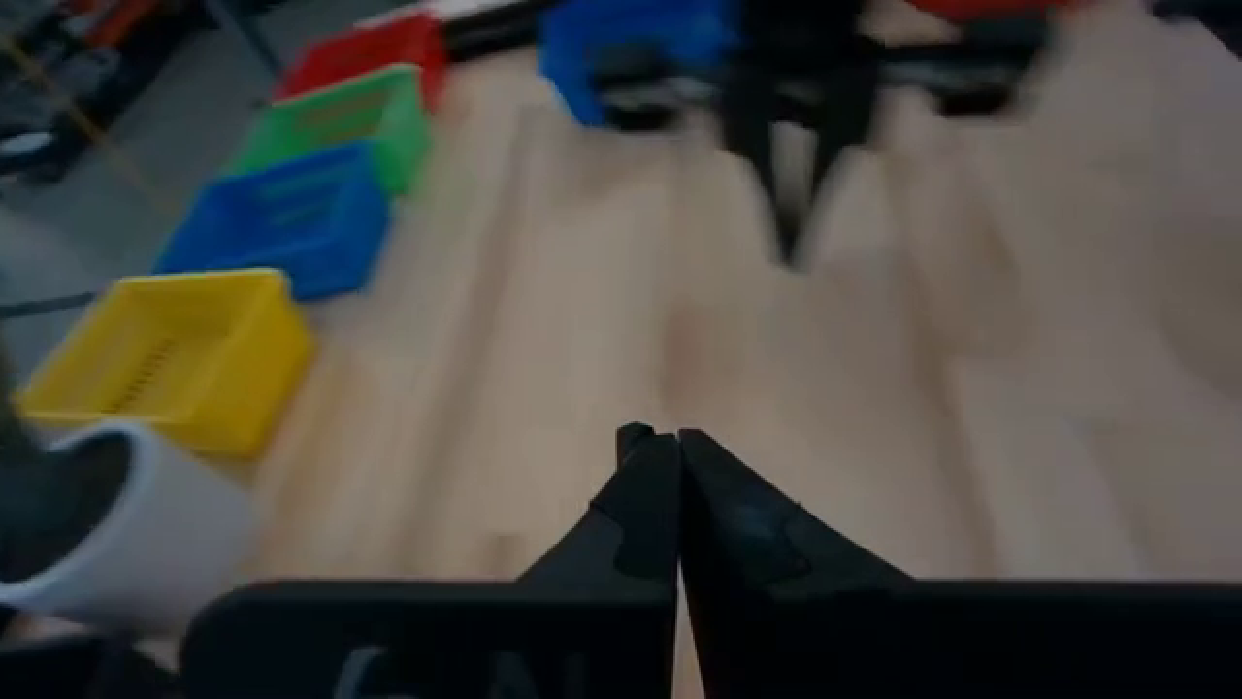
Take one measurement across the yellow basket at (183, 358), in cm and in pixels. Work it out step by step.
Real span ≈ 15.8 cm
Opposite edges: (73, 331), (304, 373)
Apparent span = √((304 - 73)² + (373 - 331)²) = 235 px
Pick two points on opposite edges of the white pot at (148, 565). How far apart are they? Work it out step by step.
Real span ≈ 9.2 cm
Opposite edges: (101, 626), (171, 444)
Apparent span = √((171 - 101)² + (626 - 444)²) = 195 px
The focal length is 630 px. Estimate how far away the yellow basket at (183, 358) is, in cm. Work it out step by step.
Distance = focal length · real span / apparent span = 630 · 15.8 / 235 = 42.4 cm
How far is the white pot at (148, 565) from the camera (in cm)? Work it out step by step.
Distance = focal length · real span / apparent span = 630 · 9.2 / 195 = 29.7 cm
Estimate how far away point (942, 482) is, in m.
0.276
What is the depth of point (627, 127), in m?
0.306
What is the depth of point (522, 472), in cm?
33.6
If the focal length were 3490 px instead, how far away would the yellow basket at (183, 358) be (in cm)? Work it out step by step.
Distance = focal length · real span / apparent span = 3490 · 15.8 / 235 = 234.6 cm
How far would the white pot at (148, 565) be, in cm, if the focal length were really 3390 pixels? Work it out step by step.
Distance = focal length · real span / apparent span = 3390 · 9.2 / 195 = 159.9 cm
